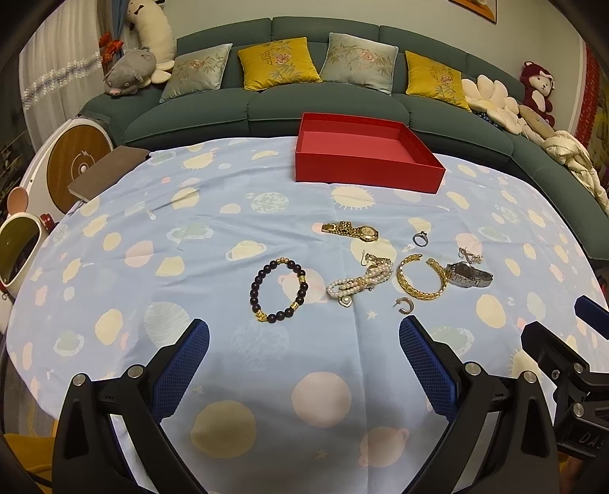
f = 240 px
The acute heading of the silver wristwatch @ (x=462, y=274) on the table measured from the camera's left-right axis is 8 degrees.
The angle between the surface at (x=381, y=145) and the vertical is 88 degrees.
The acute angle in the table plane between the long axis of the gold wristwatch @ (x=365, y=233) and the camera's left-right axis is 15 degrees.
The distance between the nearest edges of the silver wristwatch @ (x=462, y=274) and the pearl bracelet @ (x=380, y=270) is 67 mm.
